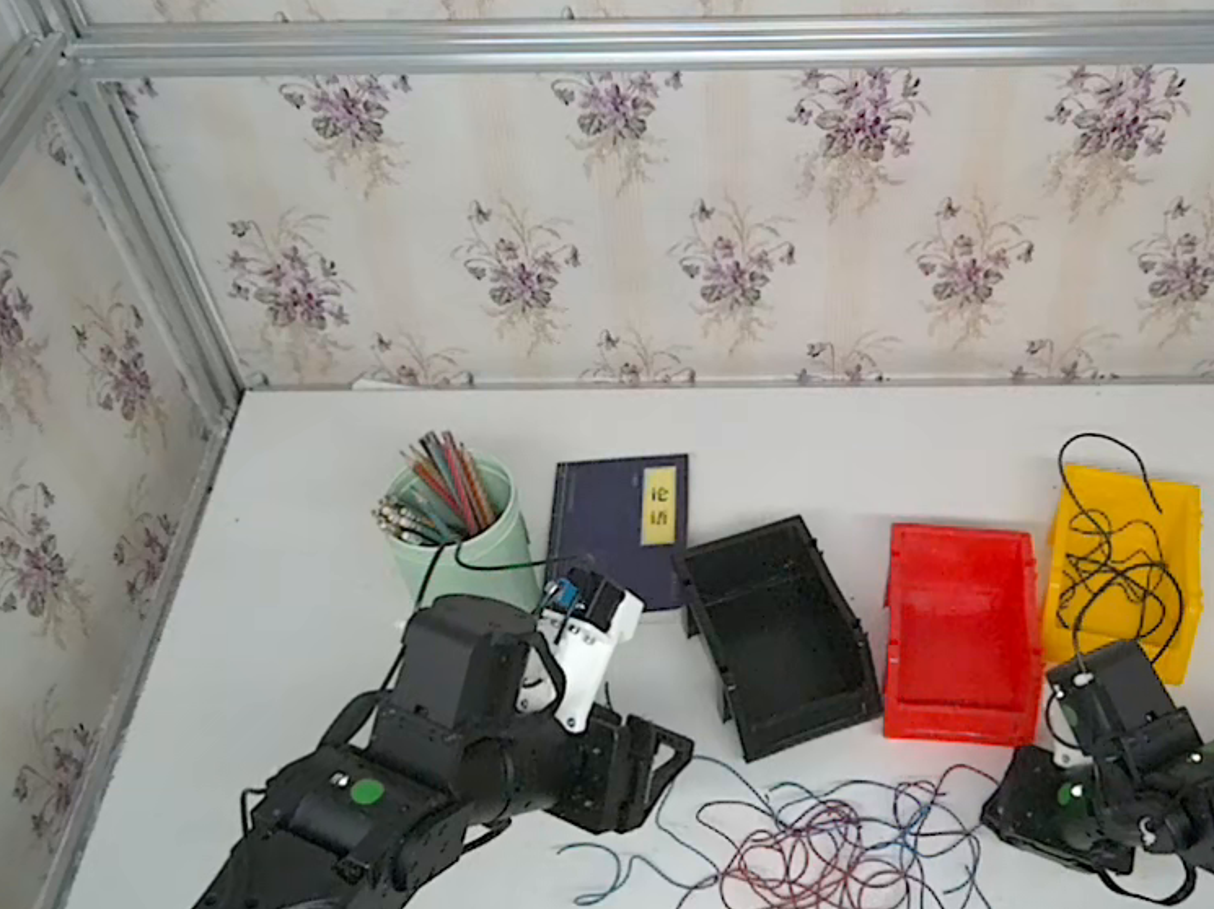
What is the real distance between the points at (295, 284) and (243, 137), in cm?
16.2
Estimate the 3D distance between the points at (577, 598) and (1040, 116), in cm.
64.6
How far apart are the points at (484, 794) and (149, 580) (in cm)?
65.1
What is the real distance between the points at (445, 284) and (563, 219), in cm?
14.5
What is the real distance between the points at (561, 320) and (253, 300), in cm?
30.6
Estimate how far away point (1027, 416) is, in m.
1.283
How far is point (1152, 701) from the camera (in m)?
0.730
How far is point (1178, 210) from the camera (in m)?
1.134
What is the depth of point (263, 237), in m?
1.144
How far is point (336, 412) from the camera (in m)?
1.236
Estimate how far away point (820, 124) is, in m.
1.063
